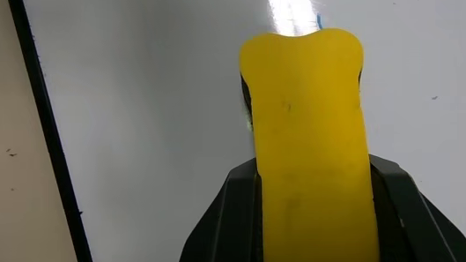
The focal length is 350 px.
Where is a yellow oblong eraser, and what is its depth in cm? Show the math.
Position in the image: (319, 220)
Opposite edges: (257, 161), (367, 152)
Span in pixels = √((367 - 257)² + (161 - 152)²) = 110 px
Actual span ≈ 2.6 cm
Distance from the camera = focal length × actual span / span in pixels = 350 × 2.6 / 110 = 8.3 cm
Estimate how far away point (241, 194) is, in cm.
7.5
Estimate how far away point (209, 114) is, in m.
0.118
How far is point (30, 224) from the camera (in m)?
0.114
